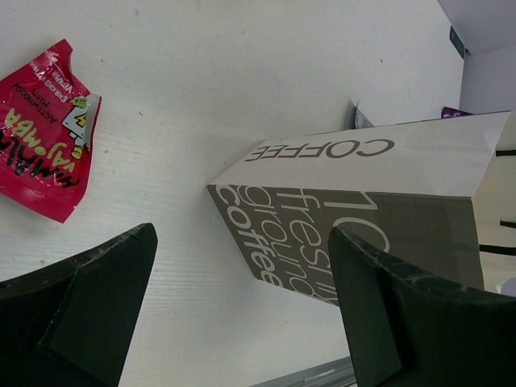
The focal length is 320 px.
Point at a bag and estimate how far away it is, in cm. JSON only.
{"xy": [49, 112], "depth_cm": 21.1}
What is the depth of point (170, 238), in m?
0.29
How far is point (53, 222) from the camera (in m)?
0.23
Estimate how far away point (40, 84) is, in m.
0.21
